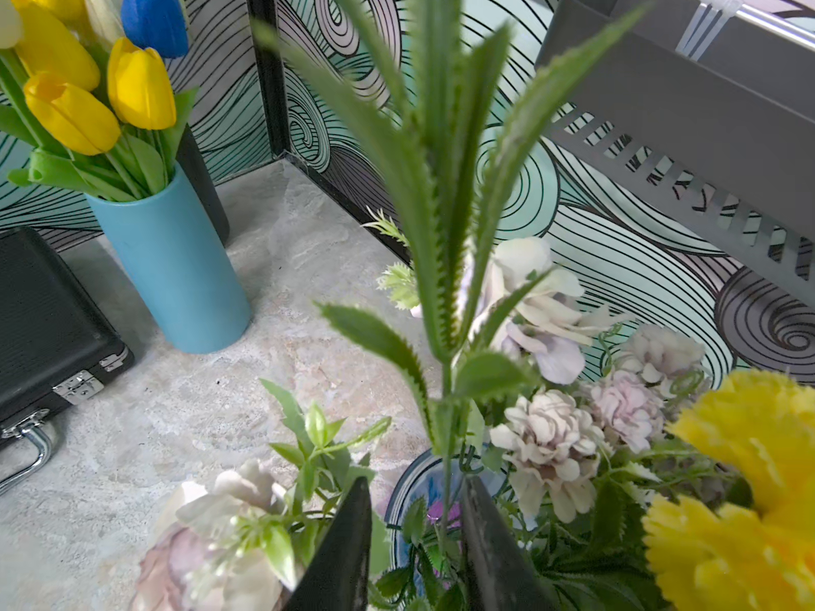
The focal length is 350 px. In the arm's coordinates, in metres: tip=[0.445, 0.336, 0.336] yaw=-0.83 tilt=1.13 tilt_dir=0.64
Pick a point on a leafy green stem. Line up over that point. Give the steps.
Leafy green stem: at (440, 263)
Spot straight below the gripper: (344, 562)
Error right in the picture ≈ -0.007 m (as if seen from straight overhead; perspective puts the point's pixel right of the landing spot)
Error up in the picture ≈ 0.027 m
Picture right, in the arm's axes = (cos(yaw), sin(yaw)) = (cos(-0.83), sin(-0.83)) = (0.675, -0.738)
Picture up, in the arm's axes = (-sin(yaw), cos(yaw)) = (0.738, 0.675)
Move = error right · picture right + error up · picture up = -0.007 · (0.675, -0.738) + 0.027 · (0.738, 0.675) = (0.015, 0.023) m
New position = tip + move = (0.445, 0.336) + (0.015, 0.023) = (0.460, 0.359) m
Length of the move = √(0.015² + 0.023²) = 0.027 m
Already lined up (within 0.02 m)? 0.027 ≥ 0.02, so no
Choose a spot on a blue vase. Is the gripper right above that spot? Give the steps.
Blue vase: at (168, 263)
Spot straight below the gripper: (344, 562)
Error right in the picture ≈ -0.198 m
Error up in the picture ≈ 0.204 m
Picture right, in the arm's axes = (cos(yaw), sin(yaw)) = (cos(-0.83), sin(-0.83)) = (0.675, -0.738)
Picture up, in the arm's axes = (-sin(yaw), cos(yaw)) = (0.738, 0.675)
Move = error right · picture right + error up · picture up = -0.198 · (0.675, -0.738) + 0.204 · (0.738, 0.675) = (0.017, 0.284) m
New position = tip + move = (0.445, 0.336) + (0.017, 0.284) = (0.462, 0.620) m
Length of the move = √(0.017² + 0.284²) = 0.285 m
Lined up (within 0.02 m)? 0.285 ≥ 0.02, so no
